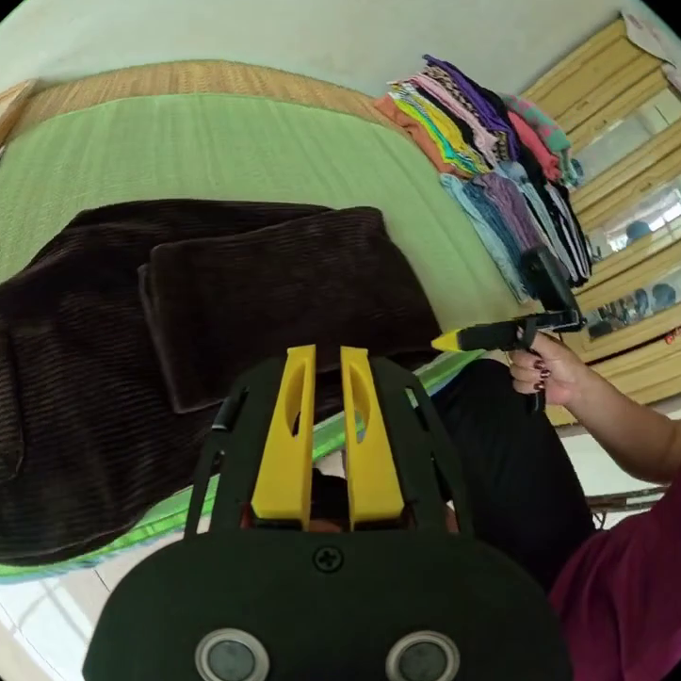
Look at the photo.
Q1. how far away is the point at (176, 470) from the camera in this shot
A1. 22.6cm

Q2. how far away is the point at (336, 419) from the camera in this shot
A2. 29.6cm

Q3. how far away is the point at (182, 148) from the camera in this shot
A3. 41.2cm

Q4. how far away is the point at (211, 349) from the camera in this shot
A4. 27.0cm

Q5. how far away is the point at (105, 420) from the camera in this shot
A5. 19.7cm

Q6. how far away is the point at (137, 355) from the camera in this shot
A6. 24.5cm

